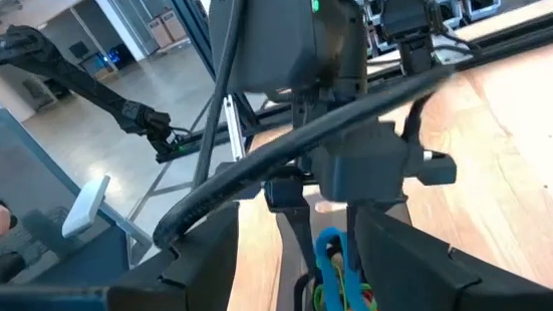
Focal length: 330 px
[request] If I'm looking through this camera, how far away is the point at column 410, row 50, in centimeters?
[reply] 58.4 centimeters.
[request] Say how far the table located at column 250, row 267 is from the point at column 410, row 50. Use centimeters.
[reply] roughly 46.0 centimeters
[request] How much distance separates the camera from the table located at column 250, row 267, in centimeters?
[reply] Approximately 43.1 centimeters.
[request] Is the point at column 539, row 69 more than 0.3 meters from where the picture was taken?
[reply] yes
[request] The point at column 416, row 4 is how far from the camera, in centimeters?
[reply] The depth is 53.1 centimeters.
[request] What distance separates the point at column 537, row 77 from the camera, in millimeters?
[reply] 491 millimeters, roughly.
